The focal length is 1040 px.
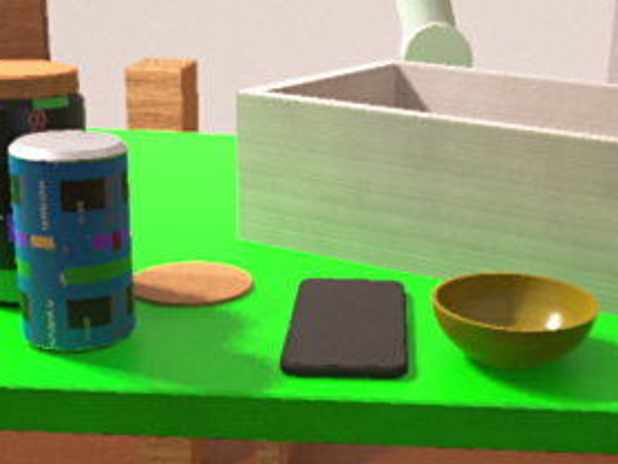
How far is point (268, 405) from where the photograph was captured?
0.580 m

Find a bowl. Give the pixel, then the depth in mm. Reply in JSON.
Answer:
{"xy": [513, 310], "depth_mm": 663}

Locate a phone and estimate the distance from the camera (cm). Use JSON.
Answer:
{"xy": [347, 330], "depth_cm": 64.6}

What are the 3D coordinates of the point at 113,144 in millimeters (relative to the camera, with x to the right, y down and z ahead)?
(-112, -50, 616)

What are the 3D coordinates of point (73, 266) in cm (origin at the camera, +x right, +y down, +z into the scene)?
(-13.3, 2.0, 61.2)

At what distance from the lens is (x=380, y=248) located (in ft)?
2.573

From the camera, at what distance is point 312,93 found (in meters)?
0.891

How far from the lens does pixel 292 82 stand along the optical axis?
34.27 inches

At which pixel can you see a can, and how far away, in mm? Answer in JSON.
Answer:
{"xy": [73, 239], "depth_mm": 607}

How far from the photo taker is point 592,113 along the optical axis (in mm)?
920

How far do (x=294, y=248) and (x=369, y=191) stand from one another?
0.285 feet

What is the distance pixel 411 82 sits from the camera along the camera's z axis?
3.315 feet

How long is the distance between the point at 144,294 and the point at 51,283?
0.356 ft

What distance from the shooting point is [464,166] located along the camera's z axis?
73.1 cm

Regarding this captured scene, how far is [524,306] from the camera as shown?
0.663 m
